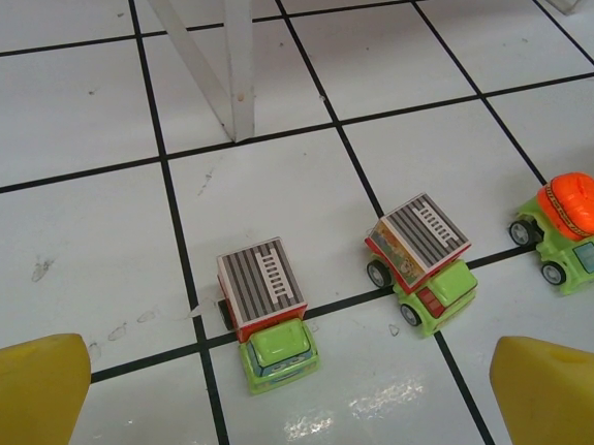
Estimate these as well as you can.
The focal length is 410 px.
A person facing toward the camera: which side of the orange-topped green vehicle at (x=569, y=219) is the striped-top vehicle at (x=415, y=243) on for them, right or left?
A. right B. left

A

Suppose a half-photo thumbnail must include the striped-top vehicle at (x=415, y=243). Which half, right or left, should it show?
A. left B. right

B

